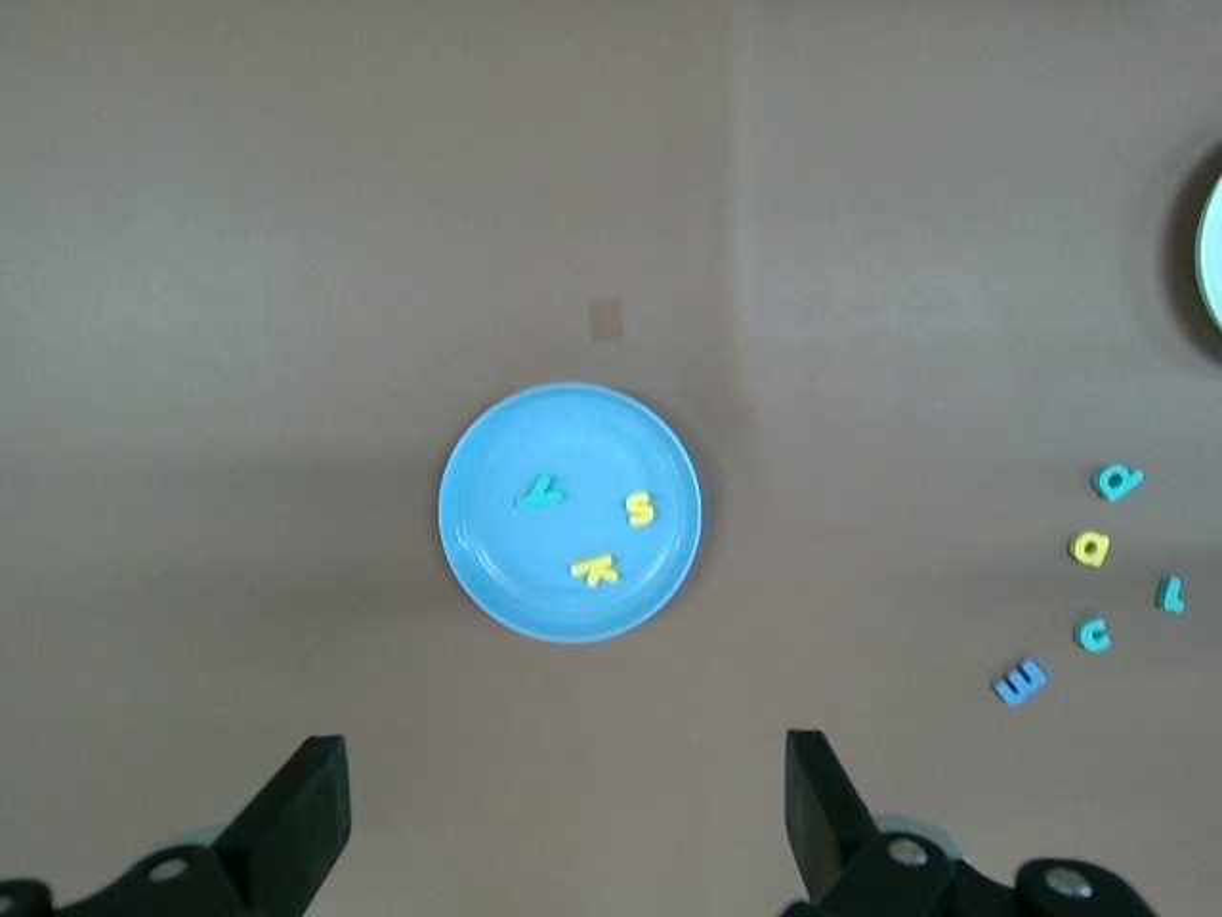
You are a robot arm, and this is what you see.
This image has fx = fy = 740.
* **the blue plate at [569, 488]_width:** 19.8 centimetres.
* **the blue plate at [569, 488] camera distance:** 57.3 centimetres.
